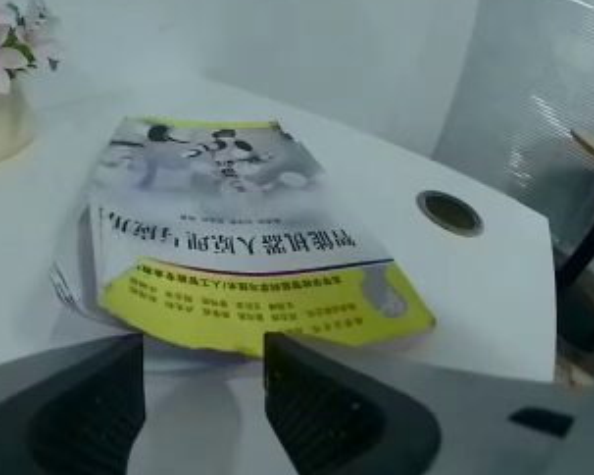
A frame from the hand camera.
pixel of the book = 238,232
